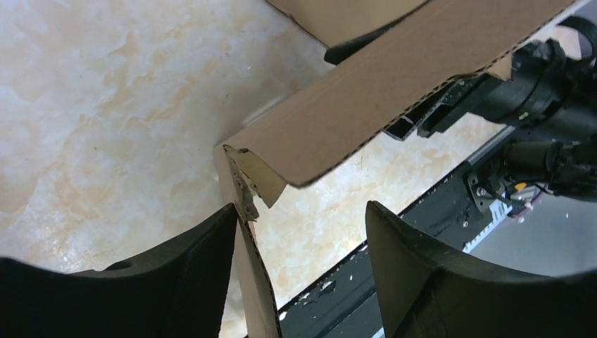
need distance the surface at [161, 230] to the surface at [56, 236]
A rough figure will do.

8 centimetres.

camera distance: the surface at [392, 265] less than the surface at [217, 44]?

Yes.

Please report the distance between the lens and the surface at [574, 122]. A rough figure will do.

21 centimetres.

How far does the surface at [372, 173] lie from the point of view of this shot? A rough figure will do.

38 centimetres.

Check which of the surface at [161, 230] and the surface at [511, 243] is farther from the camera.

The surface at [511, 243].

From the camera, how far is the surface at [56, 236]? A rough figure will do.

25 centimetres.

